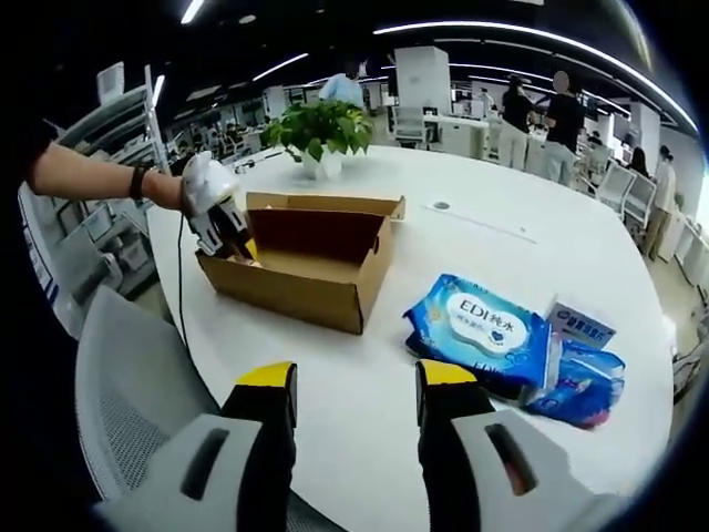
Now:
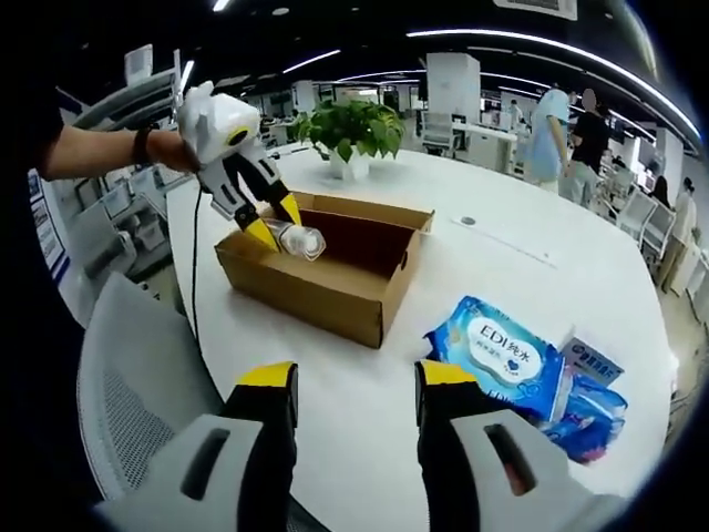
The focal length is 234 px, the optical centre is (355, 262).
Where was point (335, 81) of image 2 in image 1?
[305, 84]
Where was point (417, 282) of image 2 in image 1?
[393, 267]
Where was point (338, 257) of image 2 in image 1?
[313, 251]
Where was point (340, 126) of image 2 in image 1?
[310, 127]
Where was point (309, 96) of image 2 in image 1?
[280, 102]
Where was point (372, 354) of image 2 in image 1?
[355, 340]
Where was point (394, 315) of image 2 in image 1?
[374, 300]
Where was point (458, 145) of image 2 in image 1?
[431, 137]
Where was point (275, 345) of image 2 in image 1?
[260, 342]
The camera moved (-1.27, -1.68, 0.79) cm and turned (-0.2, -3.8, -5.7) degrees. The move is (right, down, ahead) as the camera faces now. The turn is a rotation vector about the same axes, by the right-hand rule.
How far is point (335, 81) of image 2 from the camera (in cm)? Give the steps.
Same point in image 1: (305, 84)
Lens distortion: too large to triangulate
Depth by eye ≈ 485.4 cm
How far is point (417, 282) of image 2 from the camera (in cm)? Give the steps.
Same point in image 1: (393, 267)
Lens distortion: small
Corrected for the turn = (393, 267) rotated by (0.2, 3.8, 5.7) degrees = (408, 271)
Disparity in y = 271 - 282 = -11 px
Pixels from centre = 271 - 262 = 9 px
Depth = (focal length · move down - pixels from centre · move ahead) / disparity = (234 · (-1.68) - 9 · 0.79) / (-11) = (-393.12 - 7.11) / (-11) = -400.23 / (-11) = 36.4 cm
